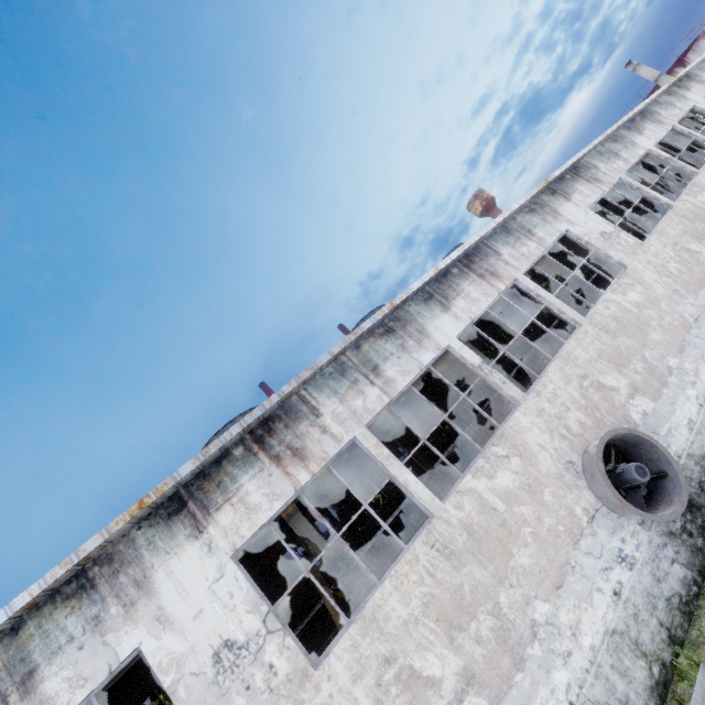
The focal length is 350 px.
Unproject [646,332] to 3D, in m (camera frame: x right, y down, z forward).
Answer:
(9.87, -0.69, 11.85)

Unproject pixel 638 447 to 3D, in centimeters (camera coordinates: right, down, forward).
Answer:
(764, 255, 942)

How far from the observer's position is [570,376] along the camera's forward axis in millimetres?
10602

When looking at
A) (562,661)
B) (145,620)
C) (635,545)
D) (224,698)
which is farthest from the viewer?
(635,545)

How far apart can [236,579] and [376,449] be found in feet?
13.2

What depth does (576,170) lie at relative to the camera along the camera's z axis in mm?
16438

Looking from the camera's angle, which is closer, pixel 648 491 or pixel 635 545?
pixel 635 545

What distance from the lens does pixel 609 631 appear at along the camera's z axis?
24.5 ft

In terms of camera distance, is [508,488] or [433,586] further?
[508,488]

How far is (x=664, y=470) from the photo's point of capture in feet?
29.5

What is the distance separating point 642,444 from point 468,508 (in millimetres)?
5110

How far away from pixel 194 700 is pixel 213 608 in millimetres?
1313

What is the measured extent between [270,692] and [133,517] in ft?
13.6

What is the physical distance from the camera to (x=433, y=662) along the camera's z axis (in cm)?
686

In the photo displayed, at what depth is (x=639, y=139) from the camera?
18703mm

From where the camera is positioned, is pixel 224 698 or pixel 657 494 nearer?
pixel 224 698

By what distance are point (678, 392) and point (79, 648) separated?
16036 millimetres

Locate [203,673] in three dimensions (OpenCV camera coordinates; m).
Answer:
(-2.71, 5.83, 6.40)

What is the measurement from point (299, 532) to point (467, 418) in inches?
877

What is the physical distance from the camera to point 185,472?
7.64 m

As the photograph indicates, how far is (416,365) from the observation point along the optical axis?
1016 centimetres

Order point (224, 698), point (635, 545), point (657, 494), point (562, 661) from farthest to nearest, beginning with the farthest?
point (657, 494) → point (635, 545) → point (562, 661) → point (224, 698)

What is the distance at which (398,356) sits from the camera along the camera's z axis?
10.2 meters
